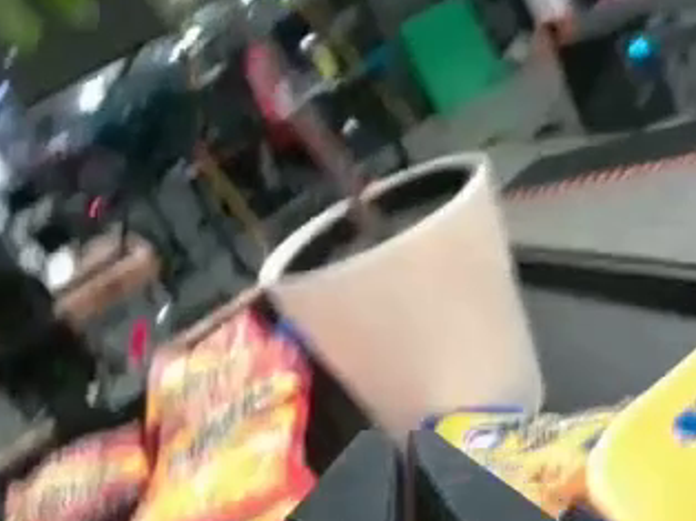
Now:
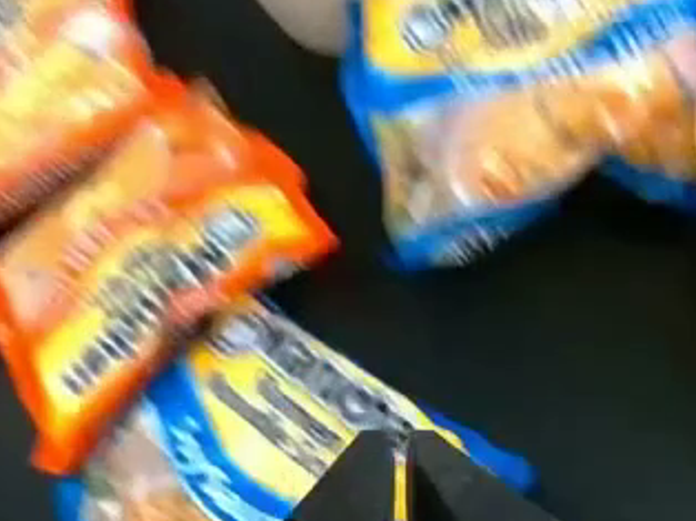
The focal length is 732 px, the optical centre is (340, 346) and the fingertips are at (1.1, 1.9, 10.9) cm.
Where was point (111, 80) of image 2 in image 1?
[266, 472]
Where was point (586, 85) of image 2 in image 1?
[569, 466]
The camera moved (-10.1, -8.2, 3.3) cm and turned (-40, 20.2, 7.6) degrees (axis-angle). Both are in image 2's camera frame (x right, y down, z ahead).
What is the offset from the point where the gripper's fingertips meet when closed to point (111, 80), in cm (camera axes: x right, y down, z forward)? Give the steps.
In image 1: (266, 472)
Lens distortion: small
With the camera's turn undone = (266, 472) rotated by (40, -20.2, -7.6) degrees = (-79, -69)
Shift in x = -79 - 111 = -190 px
Pixels from centre = -79 - 340 = -419 px
Depth = (focal length × move right - pixels from centre × move ahead) / shift = (732 × (-10.1) - (-419) × 3.3) / (-190) = (-7393.2 - (-1382.7)) / (-190) = -6010.5 / (-190) = 31.6 cm
Right of the camera = (x - centre x) × depth / focal length = (111 - 340) × 31.6 / 732 = -9.9 cm
Down from the camera = (y - centre y) × depth / focal length = (80 - 346) × 31.6 / 732 = -11.5 cm
From the fingertips = (right, down, depth) - fingertips = (-9.9, -11.5, 31.6) - (1.1, 1.9, 10.9) = (-11.0, -13.4, 20.7) cm
Is that point where the fingertips would close? no
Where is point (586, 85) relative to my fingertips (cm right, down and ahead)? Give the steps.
In image 1: (569, 466)
Lens distortion: small
With the camera's turn undone = (569, 466) rotated by (40, -20.2, -7.6) degrees = (284, -104)
Shift in x = 284 - 586 = -302 px
Pixels from centre = 284 - 340 = -56 px
Depth = (focal length × move right - pixels from centre × move ahead) / shift = (732 × (-10.1) - (-56) × 3.3) / (-302) = (-7393.2 - (-184.8)) / (-302) = -7208.4 / (-302) = 23.9 cm
Right of the camera = (x - centre x) × depth / focal length = (586 - 340) × 23.9 / 732 = 8.0 cm
Down from the camera = (y - centre y) × depth / focal length = (85 - 346) × 23.9 / 732 = -8.5 cm
From the fingertips = (right, down, depth) - fingertips = (8.0, -8.5, 23.9) - (1.1, 1.9, 10.9) = (6.9, -10.4, 13.0) cm
Is that point where the fingertips would close? no
